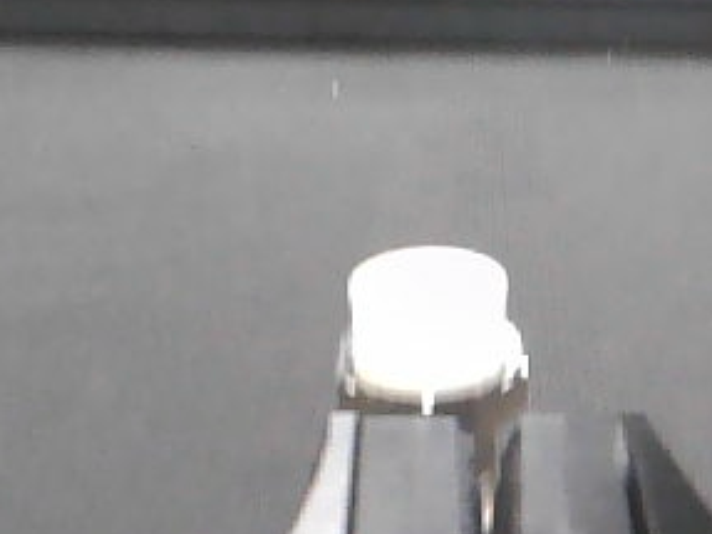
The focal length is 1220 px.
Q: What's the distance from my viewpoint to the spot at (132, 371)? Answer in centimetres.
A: About 49.5 cm.
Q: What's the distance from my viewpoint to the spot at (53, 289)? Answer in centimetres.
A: About 56.4 cm.
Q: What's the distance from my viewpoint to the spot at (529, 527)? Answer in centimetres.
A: About 9.7 cm.
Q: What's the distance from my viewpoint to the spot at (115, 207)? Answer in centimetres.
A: About 64.9 cm.
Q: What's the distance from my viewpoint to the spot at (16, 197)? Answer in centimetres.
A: About 66.2 cm.
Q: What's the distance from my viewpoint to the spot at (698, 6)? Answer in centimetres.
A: About 88.7 cm.
